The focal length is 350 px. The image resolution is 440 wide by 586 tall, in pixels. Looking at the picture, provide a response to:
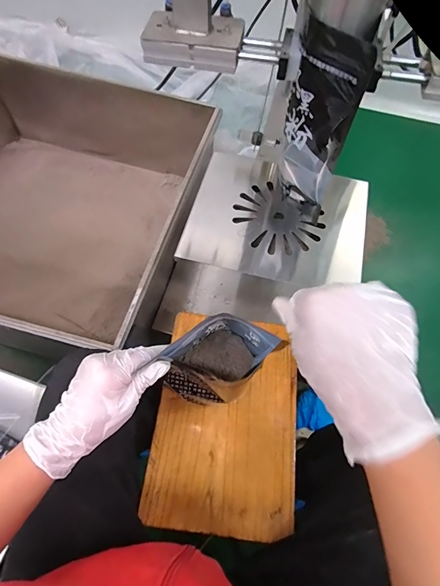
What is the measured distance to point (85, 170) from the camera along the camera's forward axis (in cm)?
125.0

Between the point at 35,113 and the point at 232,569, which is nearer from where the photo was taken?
the point at 232,569

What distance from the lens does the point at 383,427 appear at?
0.205m

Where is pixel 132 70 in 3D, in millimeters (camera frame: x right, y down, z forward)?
(-412, -1054, 1666)

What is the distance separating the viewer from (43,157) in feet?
4.077

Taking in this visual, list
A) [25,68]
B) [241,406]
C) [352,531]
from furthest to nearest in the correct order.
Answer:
[25,68] > [241,406] > [352,531]

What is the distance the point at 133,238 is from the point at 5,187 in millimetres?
454

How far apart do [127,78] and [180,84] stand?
366 millimetres

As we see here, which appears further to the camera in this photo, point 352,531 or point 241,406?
point 241,406

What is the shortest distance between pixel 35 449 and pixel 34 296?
806mm

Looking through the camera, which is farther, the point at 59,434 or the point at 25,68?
the point at 25,68

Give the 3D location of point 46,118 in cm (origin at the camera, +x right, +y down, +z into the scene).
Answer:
(-59.5, -59.9, 120.7)

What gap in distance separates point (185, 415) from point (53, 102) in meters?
1.133

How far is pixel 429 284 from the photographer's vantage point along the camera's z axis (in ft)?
3.980

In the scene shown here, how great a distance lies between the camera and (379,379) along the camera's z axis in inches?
8.30

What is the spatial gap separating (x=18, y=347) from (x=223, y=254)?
0.640 m

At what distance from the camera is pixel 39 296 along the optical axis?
1.010 meters

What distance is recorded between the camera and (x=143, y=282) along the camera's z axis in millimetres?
701

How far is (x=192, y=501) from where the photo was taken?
0.483m

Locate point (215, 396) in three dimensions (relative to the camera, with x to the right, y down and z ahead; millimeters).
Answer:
(-6, 122, 416)

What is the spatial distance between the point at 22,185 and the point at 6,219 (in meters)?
0.144

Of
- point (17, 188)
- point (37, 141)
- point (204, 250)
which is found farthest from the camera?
point (37, 141)

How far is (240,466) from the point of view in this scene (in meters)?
0.503
